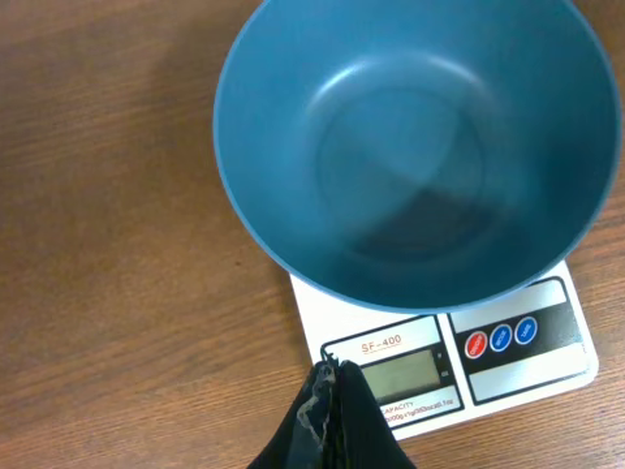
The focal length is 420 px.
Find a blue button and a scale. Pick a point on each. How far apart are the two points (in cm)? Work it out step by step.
Blue button: at (527, 326), depth ≈ 23.4 cm
Scale: at (457, 365), depth ≈ 23.4 cm
Difference in the image plane ≈ 4.5 cm
Depth difference = 23.4 - 23.4 = 0.0 cm
Total distance = √(difference in the image plane² + depth difference²) = √(4.5² + 0.0²) = 4.5 cm
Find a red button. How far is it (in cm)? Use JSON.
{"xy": [478, 340], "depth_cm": 23.4}
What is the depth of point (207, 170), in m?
0.287
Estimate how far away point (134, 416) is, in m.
0.257
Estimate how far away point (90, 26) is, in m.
0.318
